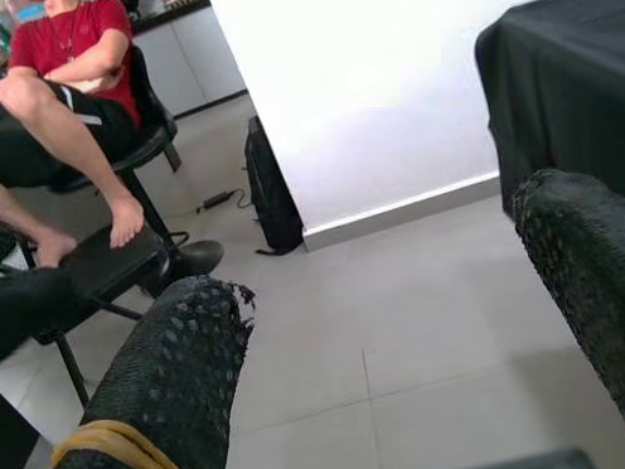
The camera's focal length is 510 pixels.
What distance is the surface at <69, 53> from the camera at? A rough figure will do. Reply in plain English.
It's roughly 1.5 metres from the lens.

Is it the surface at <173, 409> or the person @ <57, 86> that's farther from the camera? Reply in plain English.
The person @ <57, 86> is more distant.

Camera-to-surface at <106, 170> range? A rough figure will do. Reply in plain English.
The camera is 1.4 metres from the surface at <106, 170>.

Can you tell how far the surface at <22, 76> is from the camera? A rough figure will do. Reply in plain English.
That's 1.2 metres.

